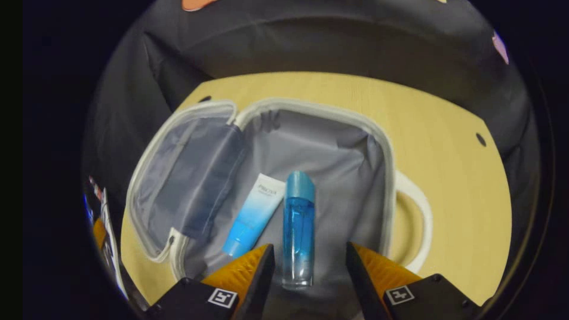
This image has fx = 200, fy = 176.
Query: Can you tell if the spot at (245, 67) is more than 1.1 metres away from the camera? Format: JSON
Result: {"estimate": false}
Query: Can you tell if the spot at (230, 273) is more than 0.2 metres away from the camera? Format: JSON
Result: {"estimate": false}
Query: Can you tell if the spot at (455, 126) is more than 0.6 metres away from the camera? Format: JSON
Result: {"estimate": false}
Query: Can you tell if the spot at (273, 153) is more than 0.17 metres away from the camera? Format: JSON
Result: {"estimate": true}
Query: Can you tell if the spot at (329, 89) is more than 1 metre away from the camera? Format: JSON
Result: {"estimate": false}
